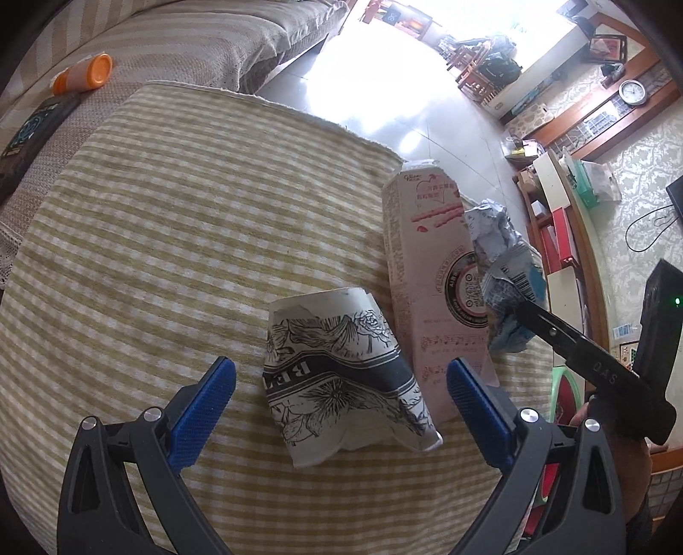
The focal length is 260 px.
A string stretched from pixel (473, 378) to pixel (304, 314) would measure 7.0 centimetres.
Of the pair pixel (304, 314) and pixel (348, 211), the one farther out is pixel (348, 211).
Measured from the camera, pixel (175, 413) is 6.5 centimetres away.
